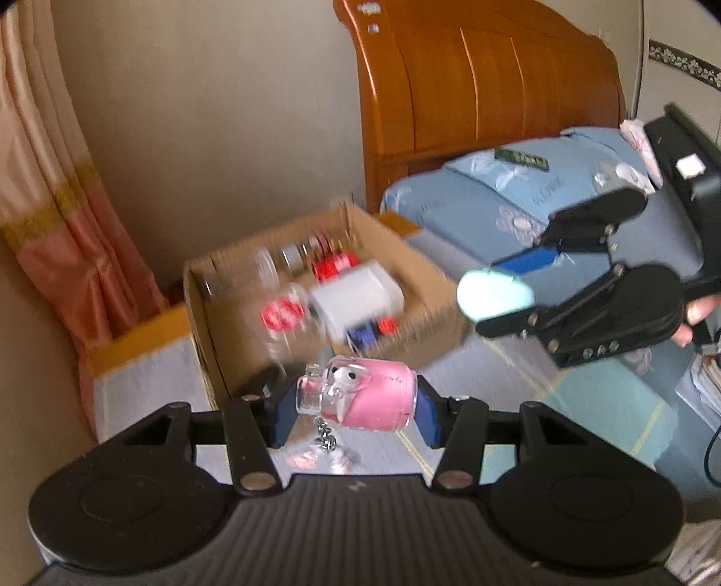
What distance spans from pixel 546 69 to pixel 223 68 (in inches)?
45.34

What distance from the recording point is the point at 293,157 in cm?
91.3

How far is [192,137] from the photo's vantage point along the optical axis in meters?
0.730

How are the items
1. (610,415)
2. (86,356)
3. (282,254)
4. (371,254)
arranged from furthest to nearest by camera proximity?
(86,356) → (371,254) → (282,254) → (610,415)

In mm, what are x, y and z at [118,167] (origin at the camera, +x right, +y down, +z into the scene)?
(-621, -353, 660)

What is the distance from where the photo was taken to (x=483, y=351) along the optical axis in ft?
1.167

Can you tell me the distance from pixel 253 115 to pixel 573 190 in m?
0.878

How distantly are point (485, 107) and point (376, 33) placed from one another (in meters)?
0.433

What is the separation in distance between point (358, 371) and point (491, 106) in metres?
1.101

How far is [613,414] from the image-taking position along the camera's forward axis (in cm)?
27.3

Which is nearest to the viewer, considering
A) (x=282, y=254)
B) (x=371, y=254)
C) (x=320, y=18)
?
(x=282, y=254)

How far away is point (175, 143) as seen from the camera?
0.716 meters

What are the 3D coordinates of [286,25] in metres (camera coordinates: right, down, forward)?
(-0.185, -0.733, 0.649)

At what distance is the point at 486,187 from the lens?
84.3 cm

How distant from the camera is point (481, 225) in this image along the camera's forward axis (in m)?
0.726

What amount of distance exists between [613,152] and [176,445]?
1427 millimetres

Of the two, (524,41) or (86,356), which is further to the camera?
(524,41)

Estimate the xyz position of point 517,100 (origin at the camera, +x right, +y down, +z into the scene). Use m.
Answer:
(0.565, -0.710, 0.925)

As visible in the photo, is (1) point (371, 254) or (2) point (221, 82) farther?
(2) point (221, 82)

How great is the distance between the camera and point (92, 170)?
1.618 ft

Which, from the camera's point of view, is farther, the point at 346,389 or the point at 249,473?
the point at 346,389

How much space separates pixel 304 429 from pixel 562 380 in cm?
27.7

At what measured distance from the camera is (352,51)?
775mm
